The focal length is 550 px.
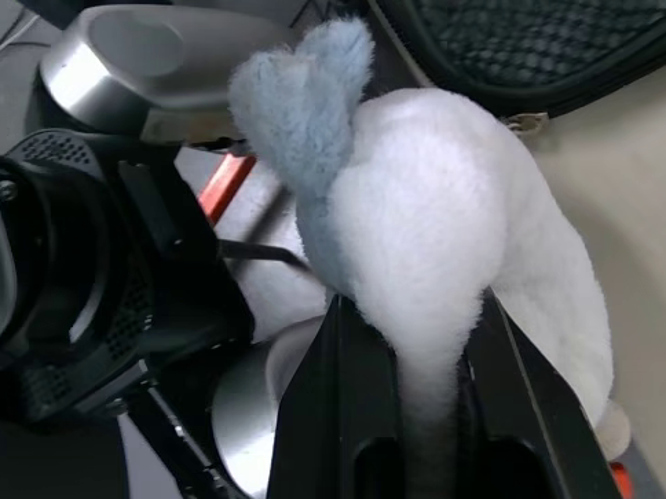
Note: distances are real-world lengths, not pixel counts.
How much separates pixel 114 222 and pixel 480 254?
17.9 cm

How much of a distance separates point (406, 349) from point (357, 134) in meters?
0.029

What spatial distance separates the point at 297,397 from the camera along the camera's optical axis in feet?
0.213

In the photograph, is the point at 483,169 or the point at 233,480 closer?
the point at 483,169

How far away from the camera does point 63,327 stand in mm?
186

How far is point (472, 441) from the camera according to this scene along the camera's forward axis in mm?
63

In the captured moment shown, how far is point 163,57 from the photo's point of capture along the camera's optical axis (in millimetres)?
280

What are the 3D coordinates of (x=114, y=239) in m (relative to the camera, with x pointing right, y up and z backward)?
(-0.082, 0.004, -0.207)

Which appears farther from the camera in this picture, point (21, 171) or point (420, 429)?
point (21, 171)

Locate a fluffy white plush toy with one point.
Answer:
(449, 241)

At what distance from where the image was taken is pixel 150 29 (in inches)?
11.10

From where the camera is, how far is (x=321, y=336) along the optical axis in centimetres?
7.1

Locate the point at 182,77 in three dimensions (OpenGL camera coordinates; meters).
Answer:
(-0.079, 0.090, -0.285)

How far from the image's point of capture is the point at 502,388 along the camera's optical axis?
6.3 cm

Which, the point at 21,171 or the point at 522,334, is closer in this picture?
the point at 522,334

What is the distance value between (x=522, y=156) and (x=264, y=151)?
2.18 inches

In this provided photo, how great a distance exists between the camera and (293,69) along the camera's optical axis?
0.071 metres

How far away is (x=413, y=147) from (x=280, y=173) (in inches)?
0.73
